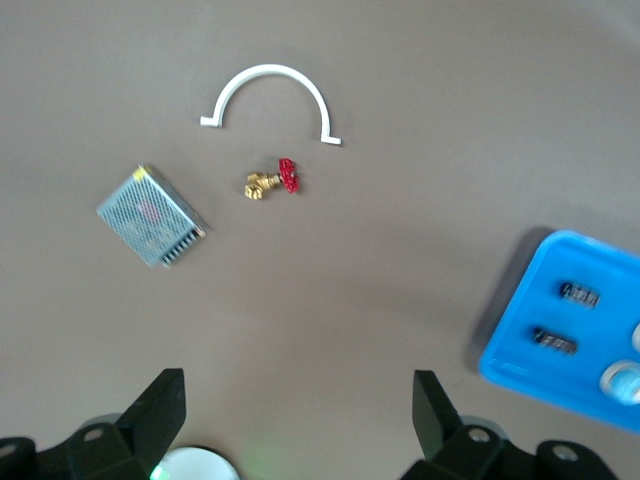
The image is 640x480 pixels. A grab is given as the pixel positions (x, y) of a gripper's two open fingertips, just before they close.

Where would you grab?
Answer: [[276, 177], [302, 172]]

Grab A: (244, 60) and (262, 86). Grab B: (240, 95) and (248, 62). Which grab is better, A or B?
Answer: A

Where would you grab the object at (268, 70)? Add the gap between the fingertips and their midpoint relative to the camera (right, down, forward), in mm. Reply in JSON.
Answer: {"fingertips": [[277, 82], [279, 59]], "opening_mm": 29, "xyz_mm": [-63, -244, 543]}

